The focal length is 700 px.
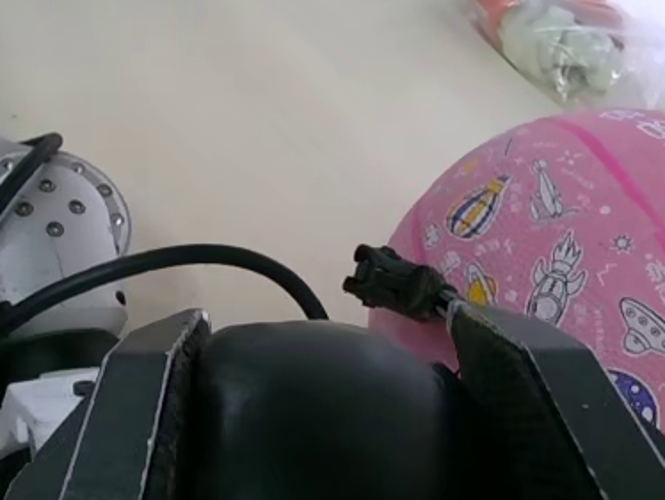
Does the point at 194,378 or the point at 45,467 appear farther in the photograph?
the point at 194,378

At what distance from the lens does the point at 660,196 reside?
0.779 feet

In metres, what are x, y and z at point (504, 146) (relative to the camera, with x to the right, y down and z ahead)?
(0.066, -0.040, 0.278)

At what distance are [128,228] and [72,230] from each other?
30 millimetres

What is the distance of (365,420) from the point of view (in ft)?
0.246

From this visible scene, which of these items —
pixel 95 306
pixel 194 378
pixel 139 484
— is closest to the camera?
pixel 139 484

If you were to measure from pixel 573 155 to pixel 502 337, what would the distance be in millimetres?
190

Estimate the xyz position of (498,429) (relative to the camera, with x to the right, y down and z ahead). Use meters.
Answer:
(0.019, 0.021, 0.081)

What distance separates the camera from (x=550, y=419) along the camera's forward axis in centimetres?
6.8

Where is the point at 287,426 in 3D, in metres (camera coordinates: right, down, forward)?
(-0.005, 0.019, 0.073)

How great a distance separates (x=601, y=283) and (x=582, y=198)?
0.032m

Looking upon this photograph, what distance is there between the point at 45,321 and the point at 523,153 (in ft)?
0.587

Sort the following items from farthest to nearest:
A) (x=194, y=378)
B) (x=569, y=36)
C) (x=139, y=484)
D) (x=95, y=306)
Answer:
(x=569, y=36), (x=95, y=306), (x=194, y=378), (x=139, y=484)

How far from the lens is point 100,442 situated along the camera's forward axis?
0.063 metres

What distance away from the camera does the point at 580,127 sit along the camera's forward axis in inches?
10.58

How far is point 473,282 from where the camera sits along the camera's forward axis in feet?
0.803

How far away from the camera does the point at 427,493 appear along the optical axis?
0.233 feet

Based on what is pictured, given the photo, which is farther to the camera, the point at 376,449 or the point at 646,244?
the point at 646,244

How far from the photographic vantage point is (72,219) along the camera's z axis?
0.761 feet

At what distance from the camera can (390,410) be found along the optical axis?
0.077 metres

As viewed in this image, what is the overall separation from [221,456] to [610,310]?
0.589ft

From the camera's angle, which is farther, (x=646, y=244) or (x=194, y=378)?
(x=646, y=244)

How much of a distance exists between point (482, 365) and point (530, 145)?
0.197 m
